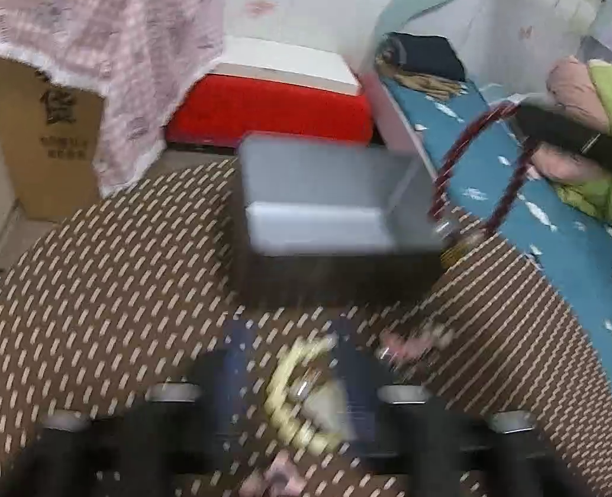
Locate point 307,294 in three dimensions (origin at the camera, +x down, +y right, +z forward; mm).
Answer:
(28, 1, 222)

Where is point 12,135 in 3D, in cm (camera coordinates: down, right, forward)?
(-29.8, -78.9, 71.5)

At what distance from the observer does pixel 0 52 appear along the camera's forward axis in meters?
0.489

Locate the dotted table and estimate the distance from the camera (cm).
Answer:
(65, 310), 18.9 cm

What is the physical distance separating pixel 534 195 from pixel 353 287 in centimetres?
114.6

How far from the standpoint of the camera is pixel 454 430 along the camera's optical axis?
0.223ft

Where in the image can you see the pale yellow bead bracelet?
(293,393)

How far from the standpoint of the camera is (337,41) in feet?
4.515

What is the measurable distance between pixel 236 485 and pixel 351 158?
0.218 m

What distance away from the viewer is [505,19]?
4.193ft

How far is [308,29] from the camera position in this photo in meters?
1.319

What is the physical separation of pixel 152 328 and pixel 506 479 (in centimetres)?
19.8

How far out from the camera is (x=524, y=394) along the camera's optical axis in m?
0.241

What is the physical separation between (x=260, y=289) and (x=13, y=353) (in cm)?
16.0

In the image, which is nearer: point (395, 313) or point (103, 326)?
point (103, 326)

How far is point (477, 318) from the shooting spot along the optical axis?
27.9 centimetres

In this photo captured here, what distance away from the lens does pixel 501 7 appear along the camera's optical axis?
123.2cm

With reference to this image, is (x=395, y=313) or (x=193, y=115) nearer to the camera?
(x=395, y=313)

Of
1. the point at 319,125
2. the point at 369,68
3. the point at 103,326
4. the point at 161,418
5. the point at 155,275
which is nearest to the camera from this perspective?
the point at 161,418
